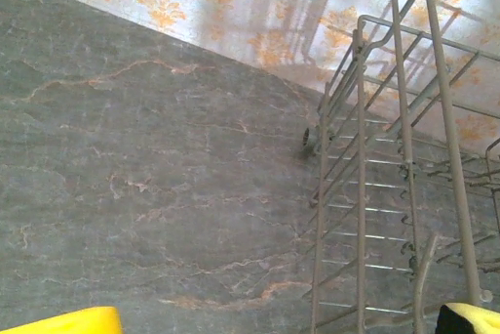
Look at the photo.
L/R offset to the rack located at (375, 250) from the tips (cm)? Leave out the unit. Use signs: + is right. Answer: 10.7
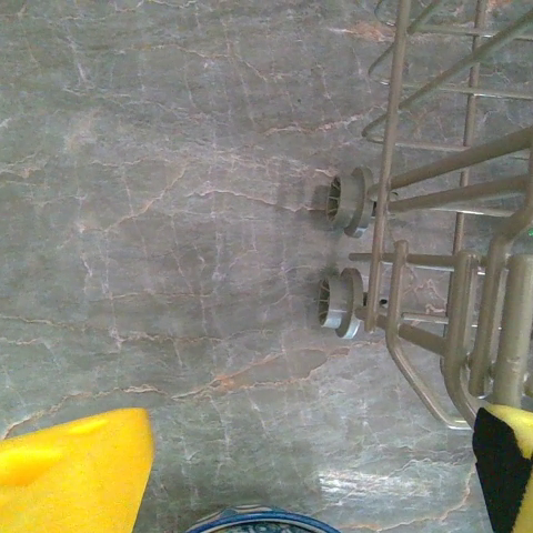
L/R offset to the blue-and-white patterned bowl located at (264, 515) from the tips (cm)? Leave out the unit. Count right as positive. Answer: -1.9
